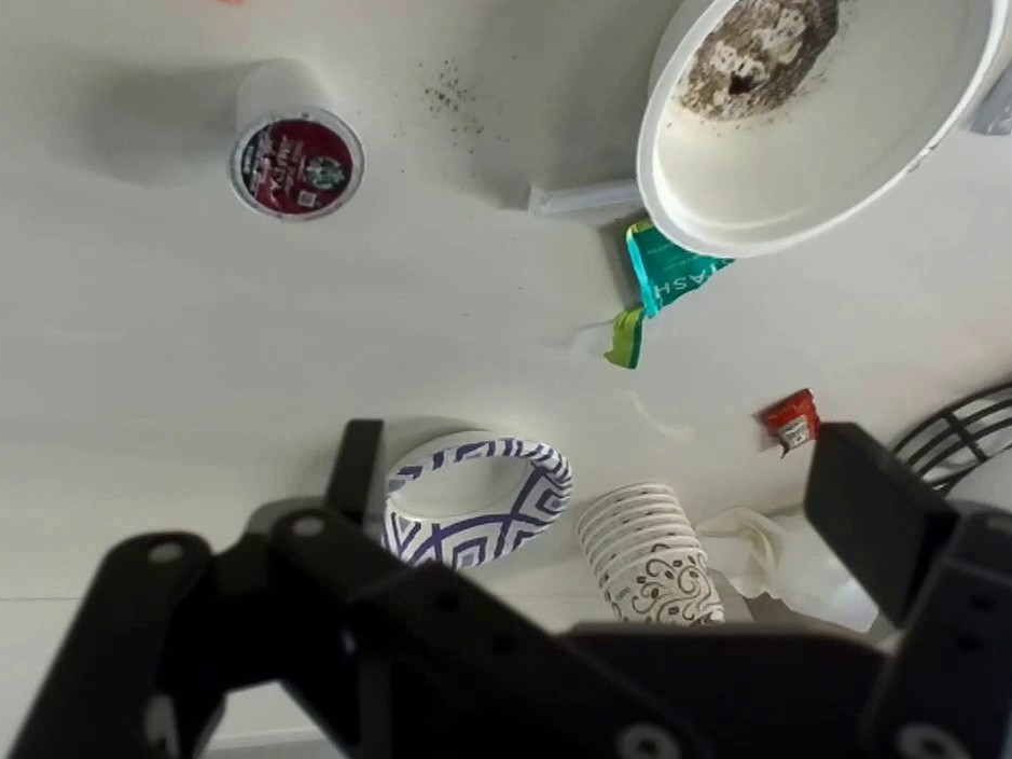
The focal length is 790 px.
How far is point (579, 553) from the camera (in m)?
0.711
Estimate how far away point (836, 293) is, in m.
0.502
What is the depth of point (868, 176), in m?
0.365
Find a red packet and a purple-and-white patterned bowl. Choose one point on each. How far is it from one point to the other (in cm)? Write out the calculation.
Red packet: at (793, 419), depth ≈ 58.8 cm
Purple-and-white patterned bowl: at (495, 534), depth ≈ 58.4 cm
Gap in the image plane ≈ 23.8 cm
Depth gap = 58.8 - 58.4 = 0.4 cm
Straight-line distance = √(gap in the image plane² + depth gap²) = √(23.8² + 0.4²) = 23.8 cm
